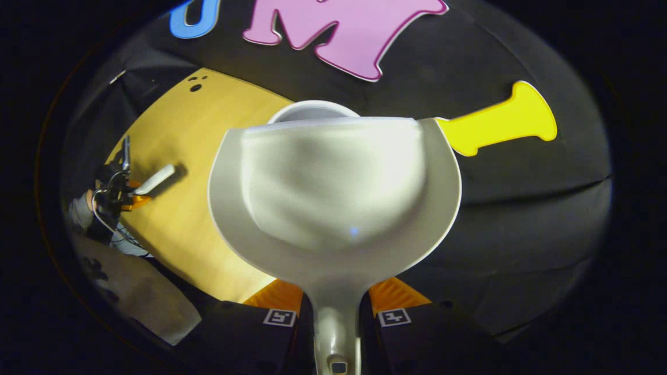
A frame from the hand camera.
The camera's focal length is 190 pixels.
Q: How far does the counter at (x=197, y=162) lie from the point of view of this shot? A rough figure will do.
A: The depth of the counter at (x=197, y=162) is 0.44 meters.
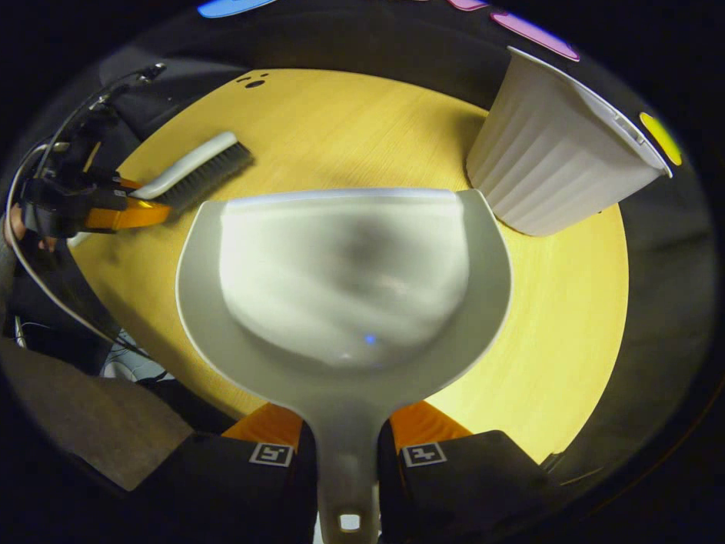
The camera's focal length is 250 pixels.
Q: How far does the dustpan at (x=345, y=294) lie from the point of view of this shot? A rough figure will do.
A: The depth of the dustpan at (x=345, y=294) is 0.17 meters.
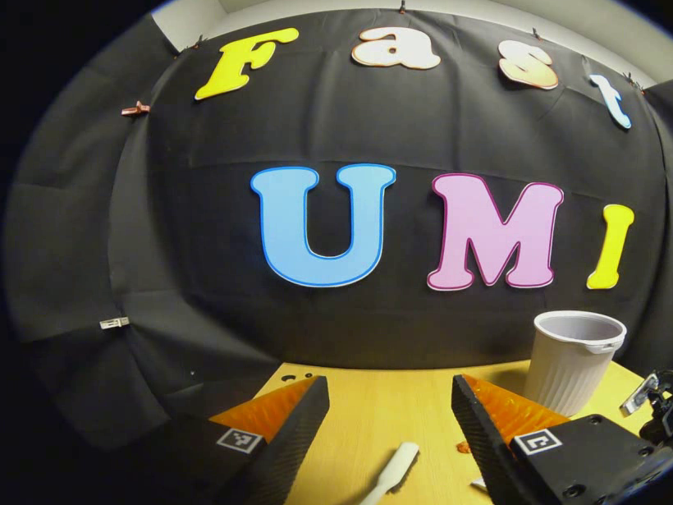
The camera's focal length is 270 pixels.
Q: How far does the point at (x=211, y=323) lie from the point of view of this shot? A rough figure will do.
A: The depth of the point at (x=211, y=323) is 0.69 meters.
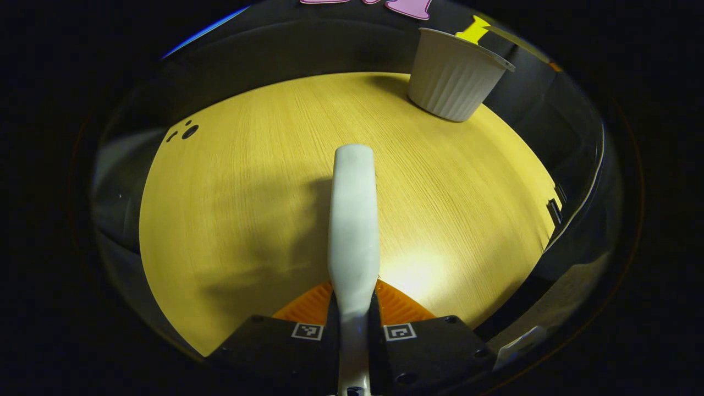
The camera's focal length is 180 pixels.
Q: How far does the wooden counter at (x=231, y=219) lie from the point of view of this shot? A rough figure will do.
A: The depth of the wooden counter at (x=231, y=219) is 0.20 meters.
